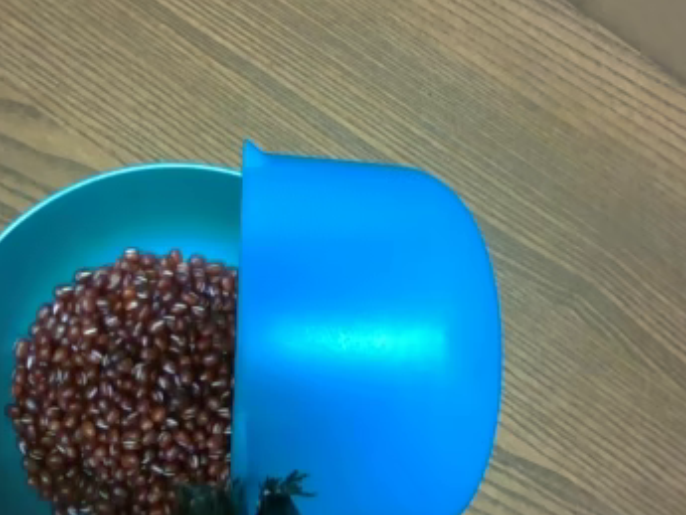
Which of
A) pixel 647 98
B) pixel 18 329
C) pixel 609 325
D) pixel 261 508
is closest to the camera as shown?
pixel 261 508

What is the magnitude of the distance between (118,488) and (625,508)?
0.27 meters

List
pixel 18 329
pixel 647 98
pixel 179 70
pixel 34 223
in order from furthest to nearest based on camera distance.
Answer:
pixel 647 98
pixel 179 70
pixel 18 329
pixel 34 223

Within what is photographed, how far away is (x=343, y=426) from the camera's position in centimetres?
10.4

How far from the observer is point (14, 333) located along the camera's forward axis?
0.24 meters

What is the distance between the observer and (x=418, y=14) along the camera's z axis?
15.51 inches

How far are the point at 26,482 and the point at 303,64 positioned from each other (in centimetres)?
25.7

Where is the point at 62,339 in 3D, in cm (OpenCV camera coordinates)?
(-11.2, 3.2, 24.4)

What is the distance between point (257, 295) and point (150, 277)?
6.81 inches

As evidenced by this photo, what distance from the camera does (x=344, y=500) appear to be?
10.6cm

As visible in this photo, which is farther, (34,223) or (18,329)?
(18,329)

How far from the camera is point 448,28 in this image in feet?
1.30

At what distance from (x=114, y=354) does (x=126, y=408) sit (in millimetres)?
22

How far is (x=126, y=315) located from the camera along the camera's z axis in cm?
25.3

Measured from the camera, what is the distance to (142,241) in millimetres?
264

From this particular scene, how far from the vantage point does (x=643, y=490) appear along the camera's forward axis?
0.36 metres

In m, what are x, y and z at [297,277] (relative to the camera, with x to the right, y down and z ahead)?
(-0.008, 0.003, 0.107)

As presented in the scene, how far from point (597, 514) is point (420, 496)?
0.29m

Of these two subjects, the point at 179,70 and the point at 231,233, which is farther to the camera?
the point at 179,70

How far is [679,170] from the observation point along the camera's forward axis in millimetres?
417

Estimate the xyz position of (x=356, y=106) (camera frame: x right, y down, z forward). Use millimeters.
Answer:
(6, -84, 369)

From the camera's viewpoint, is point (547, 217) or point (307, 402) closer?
point (307, 402)

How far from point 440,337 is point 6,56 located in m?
0.31
